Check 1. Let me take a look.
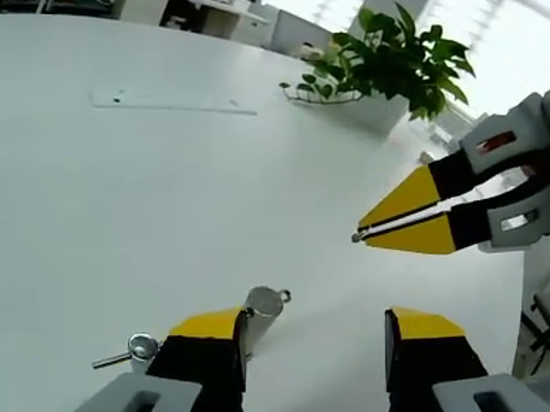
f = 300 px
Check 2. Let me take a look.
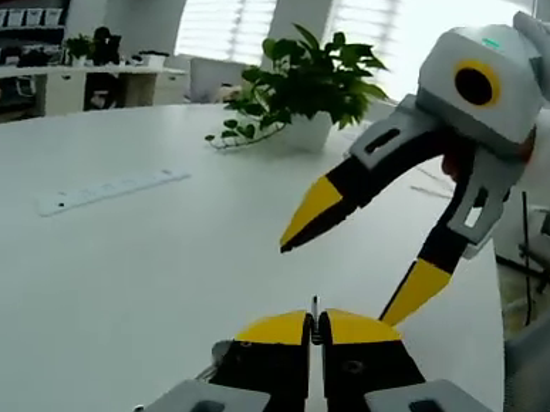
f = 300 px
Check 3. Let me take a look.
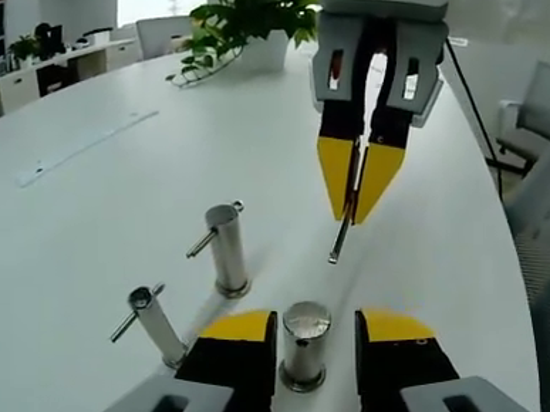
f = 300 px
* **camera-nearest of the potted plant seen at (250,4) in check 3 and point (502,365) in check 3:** Point (502,365) in check 3
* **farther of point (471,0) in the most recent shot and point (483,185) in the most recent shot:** Point (483,185) in the most recent shot
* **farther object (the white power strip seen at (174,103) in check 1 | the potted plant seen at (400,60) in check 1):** The potted plant
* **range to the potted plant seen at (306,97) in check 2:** 74.6 centimetres
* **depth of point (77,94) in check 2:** 217.5 centimetres
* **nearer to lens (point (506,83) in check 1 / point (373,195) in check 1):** Point (373,195) in check 1
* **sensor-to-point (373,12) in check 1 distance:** 67.0 centimetres
